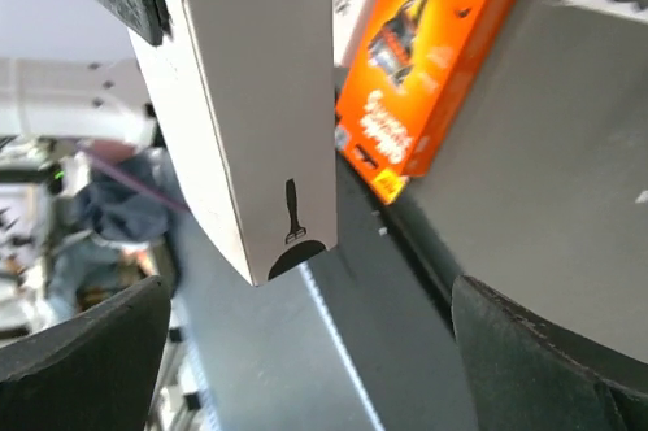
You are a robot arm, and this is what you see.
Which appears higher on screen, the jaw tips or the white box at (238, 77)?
The white box at (238, 77).

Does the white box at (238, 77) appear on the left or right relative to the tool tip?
Left.

